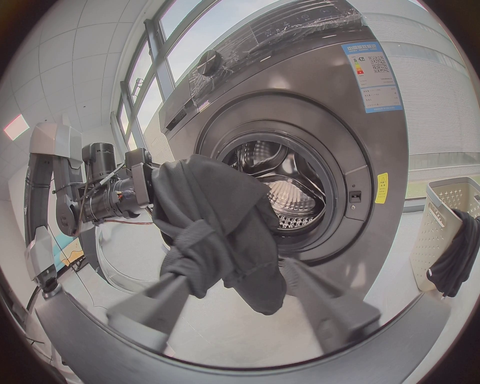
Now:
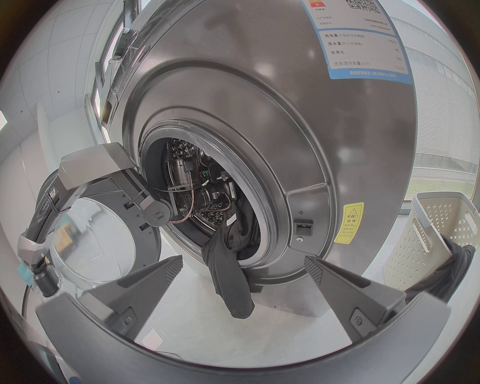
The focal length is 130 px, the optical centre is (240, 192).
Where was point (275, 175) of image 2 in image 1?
[338, 163]
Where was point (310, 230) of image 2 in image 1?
[360, 198]
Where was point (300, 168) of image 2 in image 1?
[352, 157]
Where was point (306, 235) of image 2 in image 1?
[357, 202]
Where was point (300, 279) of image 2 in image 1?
[351, 249]
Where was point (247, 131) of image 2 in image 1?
[323, 137]
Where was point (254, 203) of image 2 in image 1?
[324, 183]
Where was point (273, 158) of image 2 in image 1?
[338, 153]
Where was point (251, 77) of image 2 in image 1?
[328, 109]
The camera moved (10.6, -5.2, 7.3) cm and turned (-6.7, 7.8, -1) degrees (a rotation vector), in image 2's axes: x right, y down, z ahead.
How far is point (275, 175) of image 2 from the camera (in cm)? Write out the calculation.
Same point in image 1: (338, 163)
Lens distortion: too large to triangulate
Depth ≈ 12.6 cm
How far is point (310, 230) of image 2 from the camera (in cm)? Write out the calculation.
Same point in image 1: (360, 198)
Lens distortion: too large to triangulate
Depth ≈ 13.4 cm
